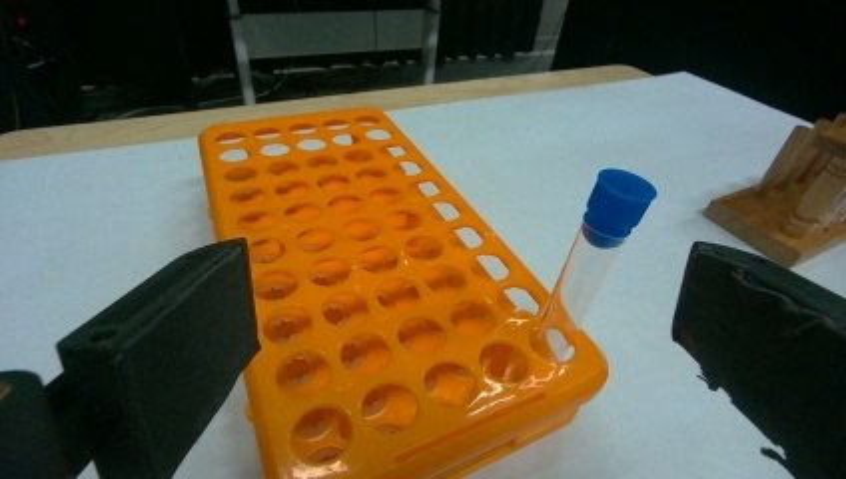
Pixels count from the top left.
Query: How long is the blue cap? Roughly is fine. Spell it out.
Result: One inch.
Query: hey which is further back, the blue cap or the orange rack
Result: The orange rack.
Query: Determine the distance from the blue cap at (623, 194) to the orange rack at (406, 384). Roughly is fine. Spell it out.
Result: Four inches.
